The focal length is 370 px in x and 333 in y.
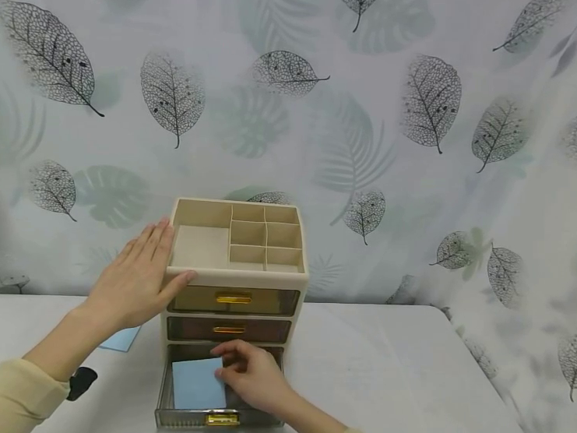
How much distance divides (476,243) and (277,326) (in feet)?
1.520

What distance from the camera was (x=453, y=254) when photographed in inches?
31.76

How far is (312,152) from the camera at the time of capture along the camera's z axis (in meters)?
0.656

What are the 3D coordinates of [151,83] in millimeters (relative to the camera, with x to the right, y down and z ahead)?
(-206, -221, 546)

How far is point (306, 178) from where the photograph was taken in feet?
2.235

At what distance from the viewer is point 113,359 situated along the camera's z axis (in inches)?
23.90

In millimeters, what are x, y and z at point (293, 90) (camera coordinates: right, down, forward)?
(6, -219, 583)

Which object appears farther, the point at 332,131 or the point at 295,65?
the point at 332,131

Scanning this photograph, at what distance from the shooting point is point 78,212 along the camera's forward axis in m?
0.673

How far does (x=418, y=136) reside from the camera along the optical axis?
63.6 centimetres

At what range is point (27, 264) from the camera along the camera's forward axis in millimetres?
681

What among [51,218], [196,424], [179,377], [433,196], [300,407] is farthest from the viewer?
[433,196]

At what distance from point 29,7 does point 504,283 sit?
34.27 inches

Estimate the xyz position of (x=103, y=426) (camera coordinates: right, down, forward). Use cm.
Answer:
(-26.8, 33.7, 51.3)

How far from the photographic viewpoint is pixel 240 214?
589mm

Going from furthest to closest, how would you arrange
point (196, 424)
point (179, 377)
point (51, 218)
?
point (51, 218) > point (179, 377) > point (196, 424)

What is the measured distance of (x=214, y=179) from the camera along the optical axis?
65.6 centimetres

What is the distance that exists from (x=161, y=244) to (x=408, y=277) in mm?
599

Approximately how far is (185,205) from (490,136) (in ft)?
1.820

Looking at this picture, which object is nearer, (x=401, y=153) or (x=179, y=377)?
(x=179, y=377)

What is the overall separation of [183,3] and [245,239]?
36.7cm

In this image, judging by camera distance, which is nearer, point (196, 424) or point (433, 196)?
point (196, 424)

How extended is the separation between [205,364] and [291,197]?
359 mm
